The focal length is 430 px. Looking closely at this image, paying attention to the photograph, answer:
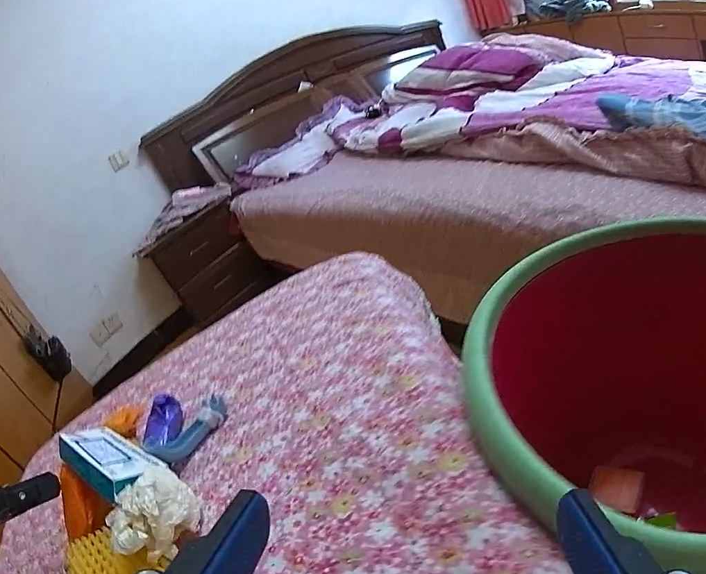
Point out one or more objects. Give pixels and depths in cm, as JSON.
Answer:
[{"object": "large bed", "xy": [514, 175], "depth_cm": 77.3}]

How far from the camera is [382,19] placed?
249.2 cm

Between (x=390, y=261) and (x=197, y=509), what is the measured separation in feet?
2.845

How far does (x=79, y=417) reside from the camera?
47.1 centimetres

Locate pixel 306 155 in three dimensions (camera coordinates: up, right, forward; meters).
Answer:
(0.612, -0.222, 1.899)

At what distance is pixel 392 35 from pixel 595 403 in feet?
9.369

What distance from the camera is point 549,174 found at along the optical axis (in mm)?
713

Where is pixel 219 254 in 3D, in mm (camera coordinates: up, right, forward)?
(166, -604, 1881)

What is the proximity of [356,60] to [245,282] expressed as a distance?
5.110 feet

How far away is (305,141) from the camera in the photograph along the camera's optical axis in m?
2.013

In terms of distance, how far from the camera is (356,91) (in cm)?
237.5

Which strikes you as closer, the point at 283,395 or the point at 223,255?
the point at 283,395

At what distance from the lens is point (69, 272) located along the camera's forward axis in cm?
179.7

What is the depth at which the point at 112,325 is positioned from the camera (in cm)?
194.8

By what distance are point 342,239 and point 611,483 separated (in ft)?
3.232

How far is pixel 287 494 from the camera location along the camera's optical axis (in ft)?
0.723

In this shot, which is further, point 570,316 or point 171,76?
point 171,76

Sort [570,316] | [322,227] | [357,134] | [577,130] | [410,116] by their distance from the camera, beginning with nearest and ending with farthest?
[570,316], [577,130], [322,227], [410,116], [357,134]
